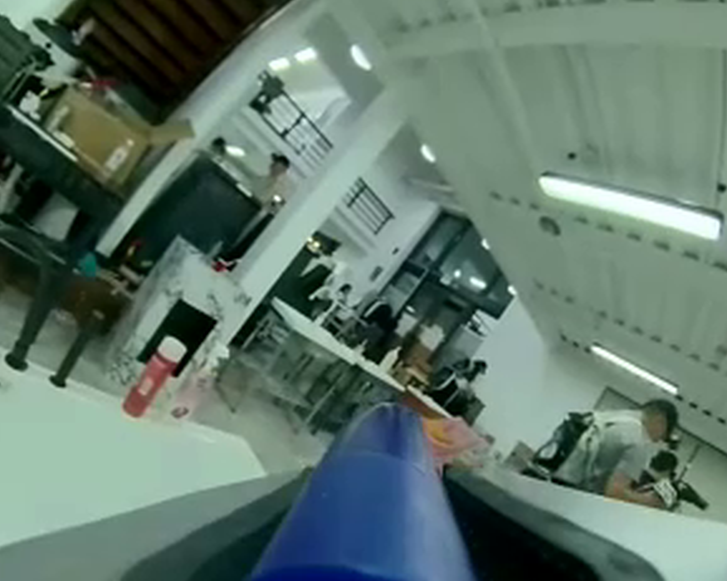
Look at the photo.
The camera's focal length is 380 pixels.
1. Report the depth value at point (650, 212).
1. 0.9 m
2. 1.8 m
2
2. From where this photo was taken, how far away is point (308, 199)?
1. 4.9 m
2. 2.6 m
3. 9.2 m
2
3. Estimate, in the real 3D scene, the distance from point (406, 3) to point (308, 199).
1. 0.7 m
2. 0.3 m
3. 1.5 m
3
4. Does point (406, 3) appear closer to the camera than point (708, 303) in this picture?
1. Yes
2. No
1
5. Is point (49, 272) farther from the camera than point (79, 443), or is it the other way around?
1. point (49, 272)
2. point (79, 443)
2
